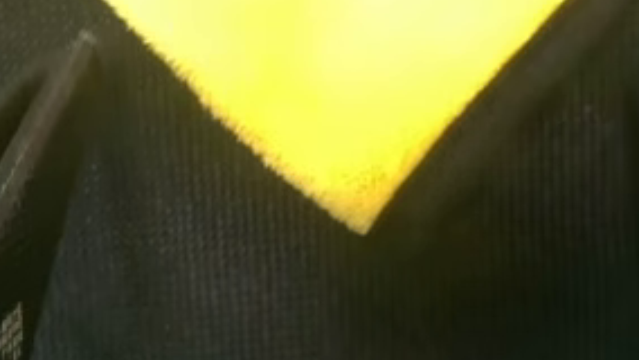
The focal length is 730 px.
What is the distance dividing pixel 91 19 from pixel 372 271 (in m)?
0.07

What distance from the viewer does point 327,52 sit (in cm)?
12.3

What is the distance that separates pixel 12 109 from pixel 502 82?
0.259ft

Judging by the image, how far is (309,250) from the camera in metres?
0.13

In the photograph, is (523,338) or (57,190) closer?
(57,190)

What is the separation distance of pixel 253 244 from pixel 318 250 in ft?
0.04

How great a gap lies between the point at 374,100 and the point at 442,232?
1.08 inches

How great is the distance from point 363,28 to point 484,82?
0.074 feet

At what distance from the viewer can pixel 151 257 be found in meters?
0.13

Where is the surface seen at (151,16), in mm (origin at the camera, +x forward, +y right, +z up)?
(123, -29, 28)

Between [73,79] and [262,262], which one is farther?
[262,262]

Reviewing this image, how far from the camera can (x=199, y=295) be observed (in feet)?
0.44

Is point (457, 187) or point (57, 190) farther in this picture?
point (457, 187)

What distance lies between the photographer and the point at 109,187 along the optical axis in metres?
0.13

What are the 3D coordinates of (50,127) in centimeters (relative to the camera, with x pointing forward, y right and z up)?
(10.2, -3.8, 0.7)

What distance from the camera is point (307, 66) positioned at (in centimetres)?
12.3

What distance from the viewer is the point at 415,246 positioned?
0.13m

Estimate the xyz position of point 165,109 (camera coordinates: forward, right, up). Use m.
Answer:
(0.128, -0.027, 0.013)

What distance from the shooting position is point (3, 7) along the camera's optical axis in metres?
0.12

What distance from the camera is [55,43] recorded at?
0.13 metres

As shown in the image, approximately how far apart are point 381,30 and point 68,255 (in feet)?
0.23
